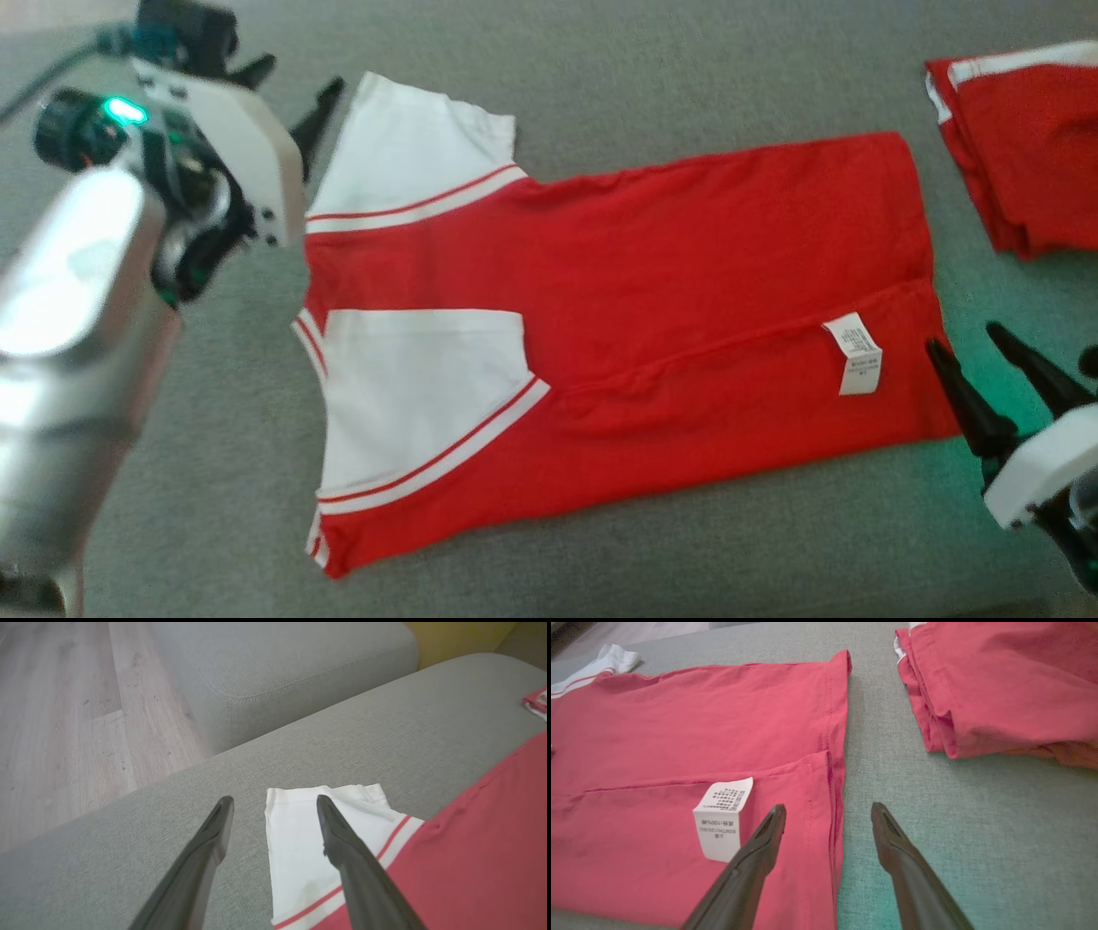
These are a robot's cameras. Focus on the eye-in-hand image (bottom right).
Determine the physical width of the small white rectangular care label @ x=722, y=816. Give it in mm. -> 26
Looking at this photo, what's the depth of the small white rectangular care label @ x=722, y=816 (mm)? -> 114
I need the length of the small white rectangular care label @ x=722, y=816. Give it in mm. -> 48
